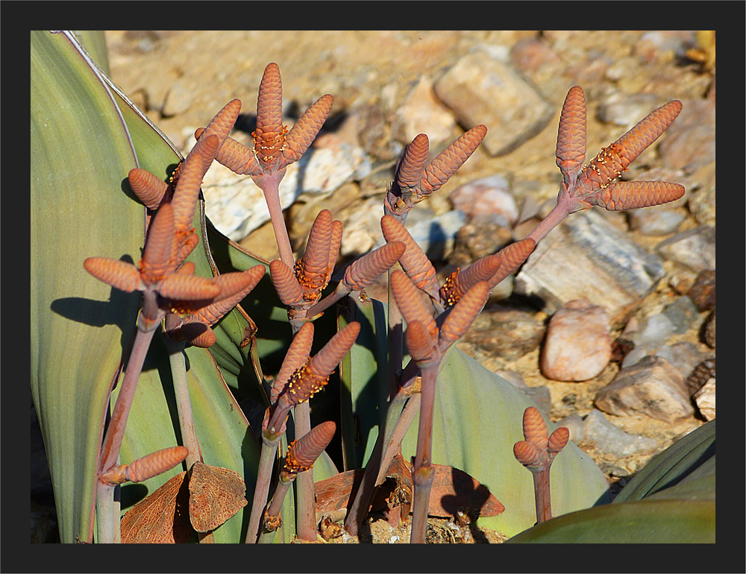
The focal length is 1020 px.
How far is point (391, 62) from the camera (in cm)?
62.8
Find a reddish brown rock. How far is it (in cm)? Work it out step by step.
Position in the image: (647, 391)
Edge pixels: (599, 390), (688, 393)
Span in the image = √((688 - 599)² + (393 - 390)²) = 89 px
Actual span ≈ 3.8 cm
Distance = focal length × actual span / span in the image = 1020 × 3.8 / 89 = 43.6 cm
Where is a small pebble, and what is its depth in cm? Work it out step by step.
Position in the image: (506, 332)
Edge pixels: (467, 331), (543, 334)
Span in the image = √((543 - 467)² + (334 - 331)²) = 76 px
Actual span ≈ 3.6 cm
Distance = focal length × actual span / span in the image = 1020 × 3.6 / 76 = 48.3 cm
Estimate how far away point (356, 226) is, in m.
0.529
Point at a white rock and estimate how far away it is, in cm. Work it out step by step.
Position in the image: (577, 343)
Edge pixels: (560, 380), (591, 304)
Span in the image = √((591 - 560)² + (380 - 304)²) = 82 px
Actual span ≈ 3.7 cm
Distance = focal length × actual span / span in the image = 1020 × 3.7 / 82 = 46.0 cm
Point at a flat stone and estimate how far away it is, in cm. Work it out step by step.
Position in the image: (298, 180)
Edge pixels: (205, 211), (366, 156)
Span in the image = √((366 - 205)² + (211 - 156)²) = 170 px
Actual span ≈ 9.2 cm
Distance = focal length × actual span / span in the image = 1020 × 9.2 / 170 = 55.2 cm
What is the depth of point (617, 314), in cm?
48.0
